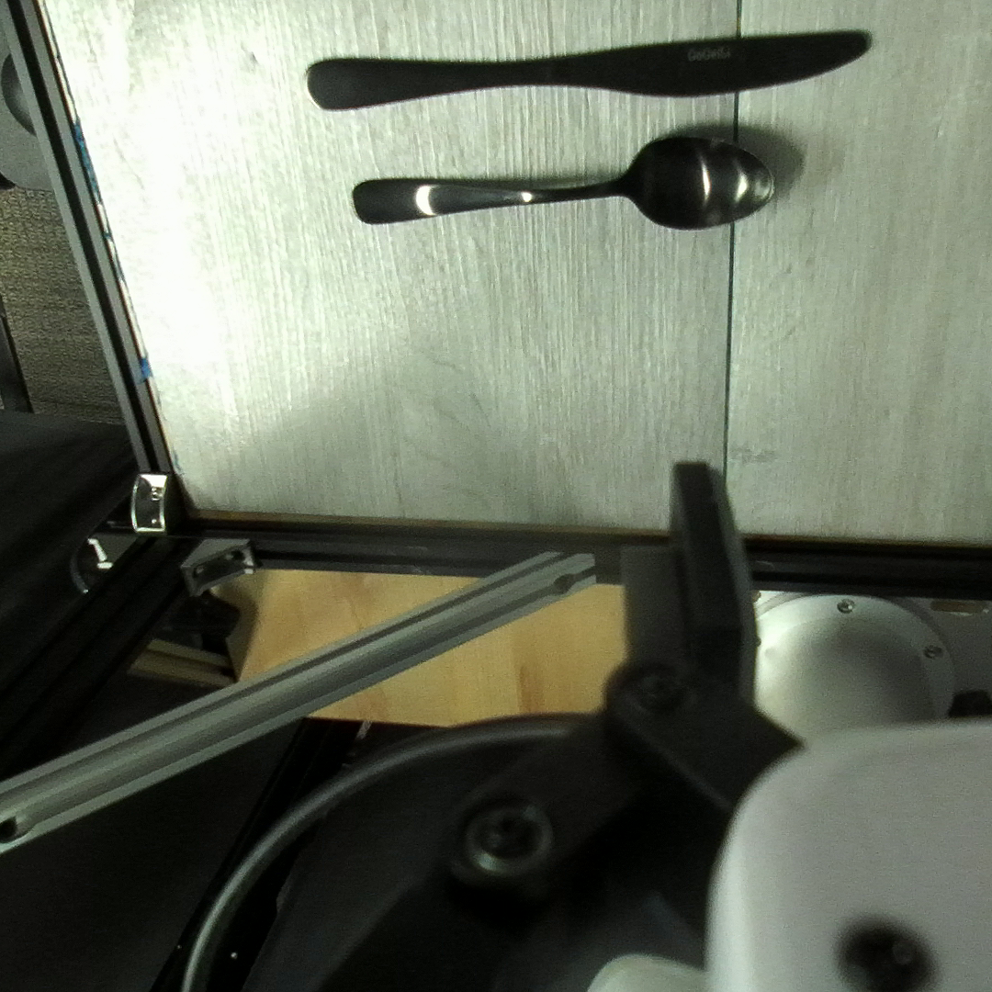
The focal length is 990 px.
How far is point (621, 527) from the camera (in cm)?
54.1
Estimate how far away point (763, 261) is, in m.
0.455
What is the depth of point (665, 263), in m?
0.462
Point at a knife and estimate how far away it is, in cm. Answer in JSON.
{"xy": [707, 67], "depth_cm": 41.4}
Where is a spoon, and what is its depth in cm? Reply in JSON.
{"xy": [695, 180], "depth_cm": 42.3}
